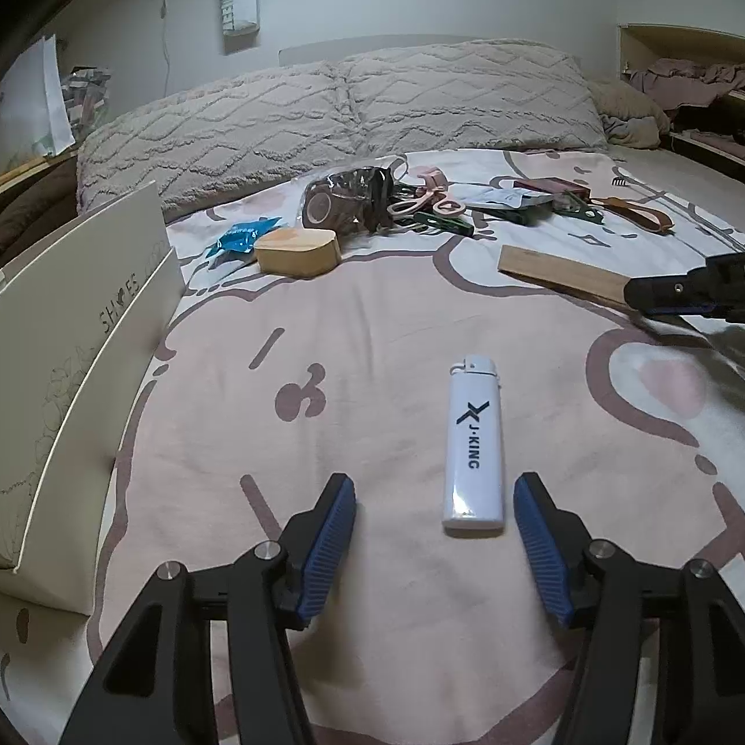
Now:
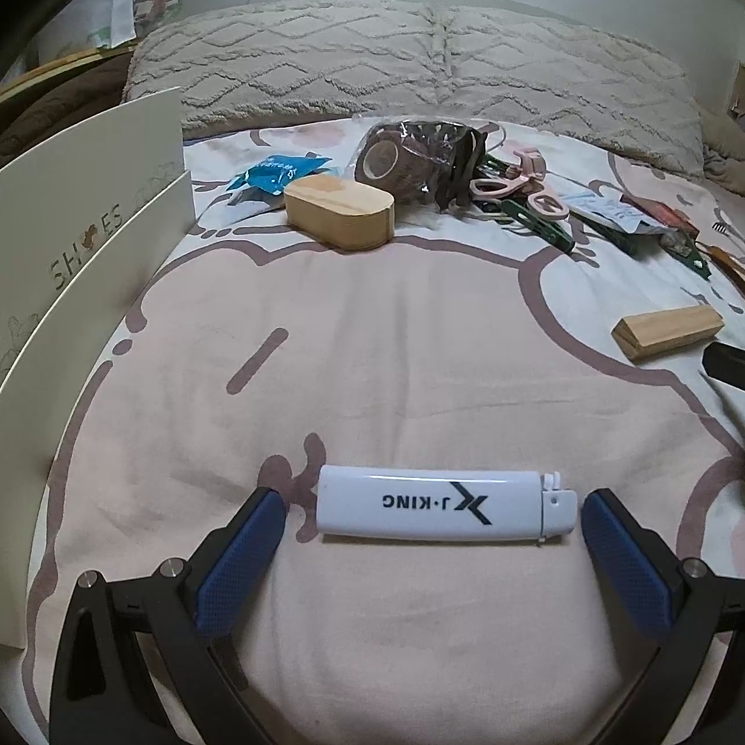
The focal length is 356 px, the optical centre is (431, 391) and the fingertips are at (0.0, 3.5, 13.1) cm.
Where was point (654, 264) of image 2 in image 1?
[544, 225]
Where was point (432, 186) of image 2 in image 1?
[360, 218]
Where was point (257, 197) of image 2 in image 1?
[231, 258]
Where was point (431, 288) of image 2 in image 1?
[375, 283]
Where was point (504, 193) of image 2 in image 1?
[414, 208]
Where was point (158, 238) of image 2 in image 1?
[164, 300]
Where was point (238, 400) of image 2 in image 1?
[258, 371]
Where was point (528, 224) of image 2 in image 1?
[437, 226]
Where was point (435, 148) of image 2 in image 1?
[356, 189]
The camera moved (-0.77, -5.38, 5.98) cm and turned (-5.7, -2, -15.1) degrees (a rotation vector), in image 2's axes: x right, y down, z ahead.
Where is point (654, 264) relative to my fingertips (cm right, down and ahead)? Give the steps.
Same point in image 1: (544, 225)
Lens distortion: too large to triangulate
Estimated depth ≈ 20.9 cm
Right of the camera ≈ 16.2 cm
Down from the camera ≈ -9.2 cm
Offset = (right, down, depth) - fingertips = (16.2, -9.2, 20.9) - (0.0, 3.5, 13.1) = (16.2, -12.7, 7.8) cm
Would closing now pinch that exact spot? no
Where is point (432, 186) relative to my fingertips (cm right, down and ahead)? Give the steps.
Same point in image 1: (360, 218)
Lens distortion: too large to triangulate
Estimated depth ≈ 19.0 cm
Right of the camera ≈ 0.1 cm
Down from the camera ≈ -12.4 cm
Offset = (right, down, depth) - fingertips = (0.1, -12.4, 19.0) - (0.0, 3.5, 13.1) = (0.1, -15.9, 5.9) cm
Would closing now pinch that exact spot? no
